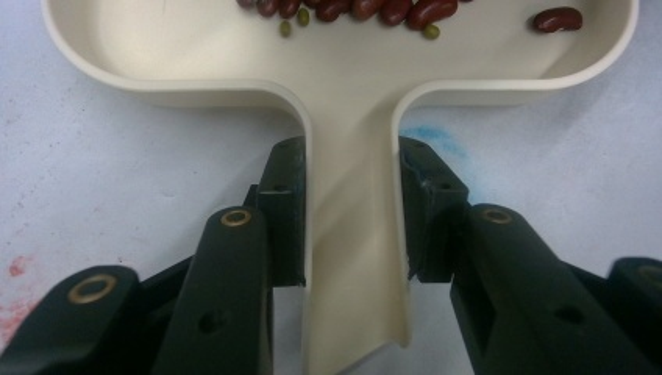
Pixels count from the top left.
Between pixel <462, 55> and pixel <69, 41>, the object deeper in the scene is pixel <462, 55>.
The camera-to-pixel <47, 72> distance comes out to 11.4 cm.
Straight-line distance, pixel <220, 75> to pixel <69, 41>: 4.2 cm.
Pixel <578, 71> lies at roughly 10.3 cm from the camera.
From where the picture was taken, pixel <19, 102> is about 11.2 cm away.
